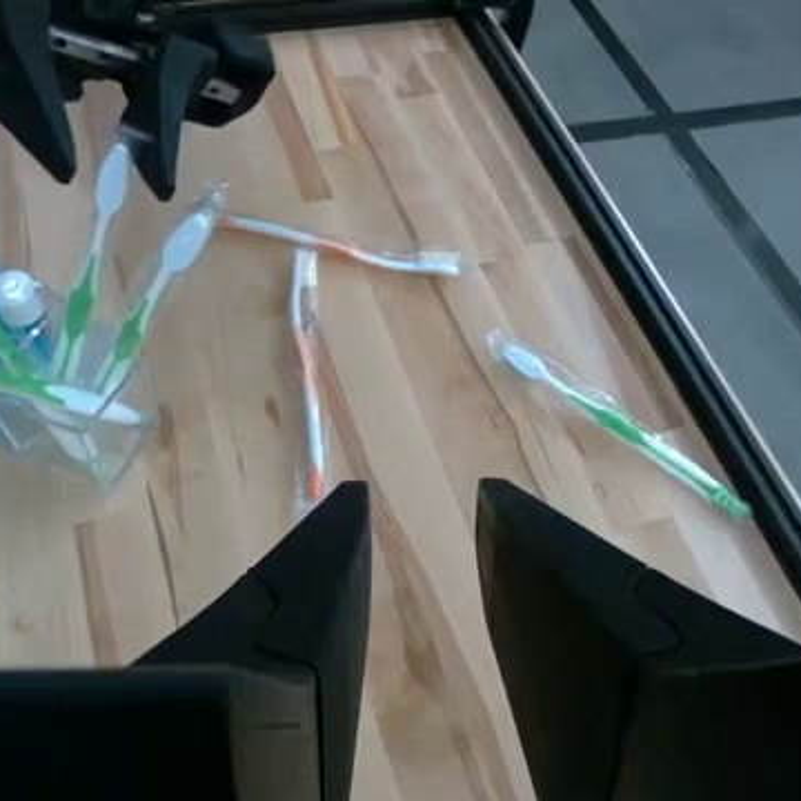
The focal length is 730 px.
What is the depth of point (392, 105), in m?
0.616
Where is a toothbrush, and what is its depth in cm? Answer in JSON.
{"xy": [577, 392], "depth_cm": 48.2}
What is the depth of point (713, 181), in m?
1.887
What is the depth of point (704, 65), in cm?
213.4
